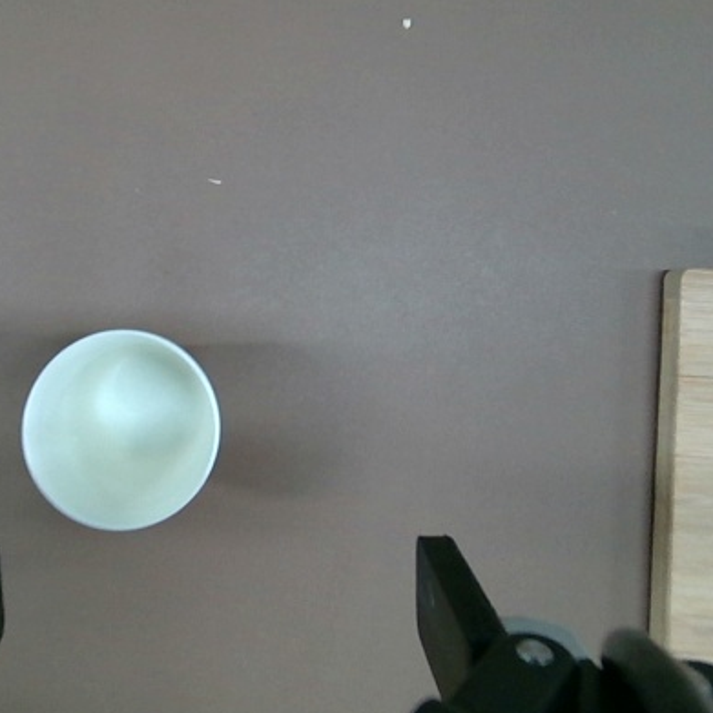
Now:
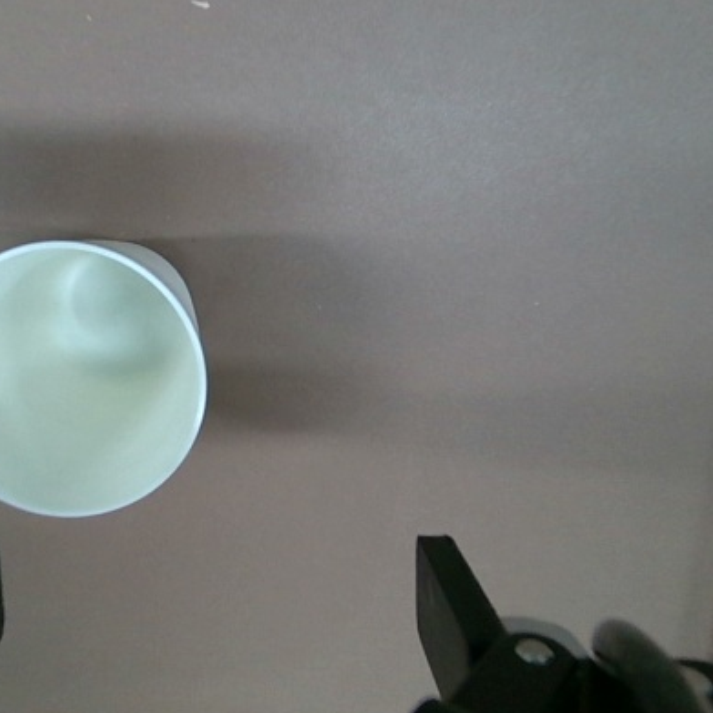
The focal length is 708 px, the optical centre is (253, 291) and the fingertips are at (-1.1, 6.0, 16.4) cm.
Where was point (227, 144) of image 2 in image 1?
[232, 278]
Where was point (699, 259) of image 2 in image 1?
[582, 361]
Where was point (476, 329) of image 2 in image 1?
[421, 414]
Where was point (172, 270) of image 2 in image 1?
[196, 360]
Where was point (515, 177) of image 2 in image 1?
[441, 301]
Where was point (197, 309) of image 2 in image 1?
[213, 387]
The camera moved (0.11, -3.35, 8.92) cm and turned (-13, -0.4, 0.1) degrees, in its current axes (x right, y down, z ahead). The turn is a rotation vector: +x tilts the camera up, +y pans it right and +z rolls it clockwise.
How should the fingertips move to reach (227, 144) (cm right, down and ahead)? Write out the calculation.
In image 1: (232, 278)
Lens distortion: small
Without the rotation = (232, 278) rotated by (13, 0.4, -0.1) degrees = (236, 114)
Shift in y = 114 - 144 = -30 px
Pixels from centre = 114 - 291 = -177 px
Depth = (focal length · move down - pixels from centre · move ahead) / shift = (708 · (-3.35) - (-177) · 8.92) / (-30) = (-2371.8 - (-1578.84)) / (-30) = -792.96 / (-30) = 26.4 cm
Right of the camera = (x - centre x) · depth / focal length = (227 - 253) · 26.4 / 708 = -1.0 cm
Down from the camera = (y - centre y) · depth / focal length = (144 - 291) · 26.4 / 708 = -5.5 cm
From the fingertips = (right, down, depth) - fingertips = (-1.0, -5.5, 26.4) - (-1.1, 6.0, 16.4) = (0.1, -11.5, 10.0) cm
Between the fingers? no
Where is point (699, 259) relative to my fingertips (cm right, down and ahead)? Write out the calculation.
In image 1: (582, 361)
Lens distortion: small
Without the rotation = (582, 361) rotated by (13, 0.4, -0.1) degrees = (589, 199)
Shift in x = 589 - 699 = -110 px
Pixels from centre = 589 - 253 = 336 px
Depth = (focal length · move right - pixels from centre · move ahead) / shift = (708 · 0.11 - 336 · 8.92) / (-110) = (77.88 - 2997.12) / (-110) = -2919.24 / (-110) = 26.5 cm
Right of the camera ≈ 16.9 cm
Down from the camera ≈ -1.2 cm
From the fingertips = (right, down, depth) - fingertips = (16.9, -1.2, 26.5) - (-1.1, 6.0, 16.4) = (18.0, -7.2, 10.1) cm
Between the fingers? no
